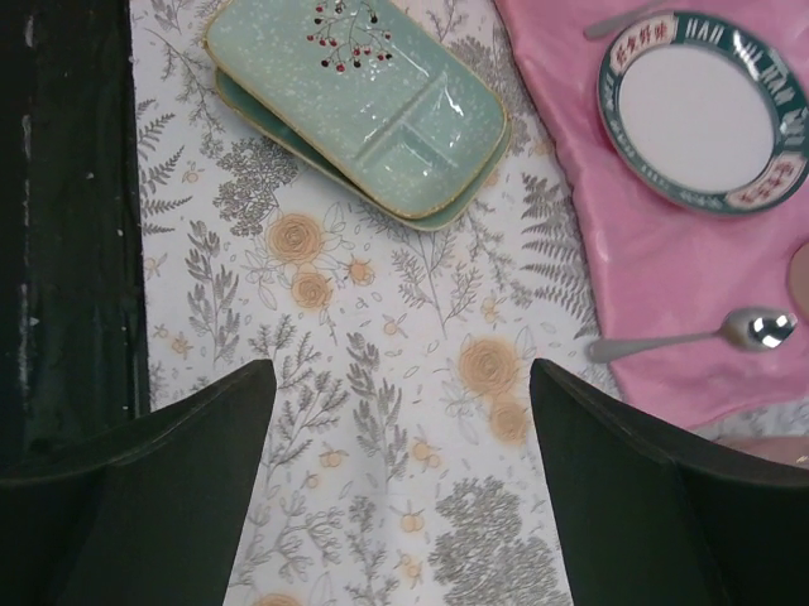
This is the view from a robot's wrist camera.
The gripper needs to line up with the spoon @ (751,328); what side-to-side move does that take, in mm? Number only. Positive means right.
266
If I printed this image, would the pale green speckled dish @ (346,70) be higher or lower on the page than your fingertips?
higher
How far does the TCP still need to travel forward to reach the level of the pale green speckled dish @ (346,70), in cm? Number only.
30.4
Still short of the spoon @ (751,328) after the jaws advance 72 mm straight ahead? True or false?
true
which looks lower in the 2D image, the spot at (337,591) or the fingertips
the spot at (337,591)
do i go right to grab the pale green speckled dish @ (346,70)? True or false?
false
